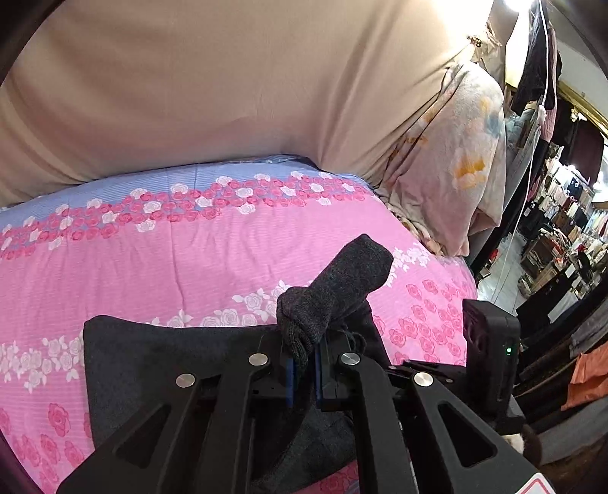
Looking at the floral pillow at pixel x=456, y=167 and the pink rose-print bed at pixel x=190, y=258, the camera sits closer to the pink rose-print bed.
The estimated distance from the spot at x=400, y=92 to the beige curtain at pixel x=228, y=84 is 442 millimeters.
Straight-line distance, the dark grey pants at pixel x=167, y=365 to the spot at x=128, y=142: 409 millimeters.
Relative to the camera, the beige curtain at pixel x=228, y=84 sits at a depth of 321 millimeters.
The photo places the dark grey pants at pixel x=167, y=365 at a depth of 174 millimeters.
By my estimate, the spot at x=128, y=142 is 317 millimeters from the camera.
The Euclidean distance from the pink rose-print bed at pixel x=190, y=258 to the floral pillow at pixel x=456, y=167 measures 632 millimeters.
